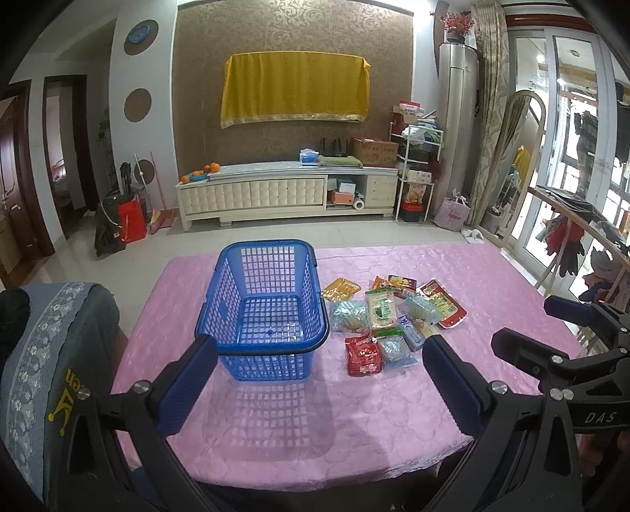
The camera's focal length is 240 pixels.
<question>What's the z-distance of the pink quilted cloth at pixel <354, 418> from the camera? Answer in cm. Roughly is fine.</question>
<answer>The pink quilted cloth at pixel <354, 418> sits about 30 centimetres away.</answer>
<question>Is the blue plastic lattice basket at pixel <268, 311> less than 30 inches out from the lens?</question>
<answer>yes</answer>
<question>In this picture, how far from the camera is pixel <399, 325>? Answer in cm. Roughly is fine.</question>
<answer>Roughly 43 centimetres from the viewpoint.</answer>
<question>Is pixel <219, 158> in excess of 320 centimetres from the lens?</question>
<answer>no</answer>
